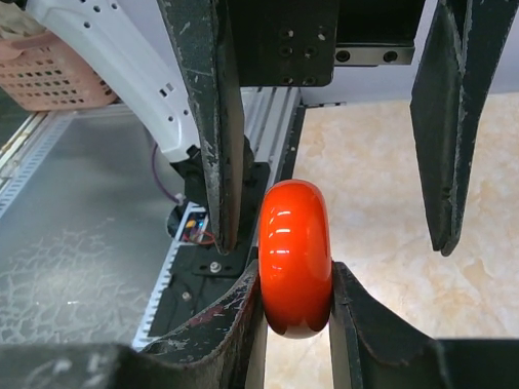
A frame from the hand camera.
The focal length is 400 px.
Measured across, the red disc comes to 2 cm.
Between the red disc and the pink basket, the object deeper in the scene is the pink basket.
